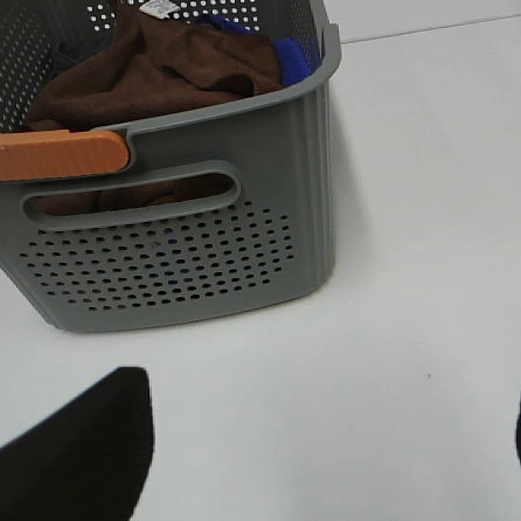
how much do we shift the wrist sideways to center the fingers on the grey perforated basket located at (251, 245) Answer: Left by 52 mm
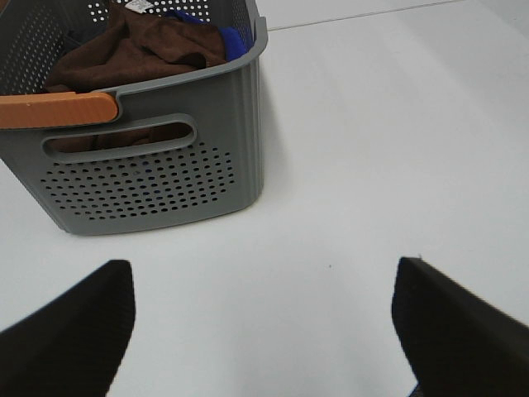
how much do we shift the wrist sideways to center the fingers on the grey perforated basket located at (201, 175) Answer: Left by 55 mm
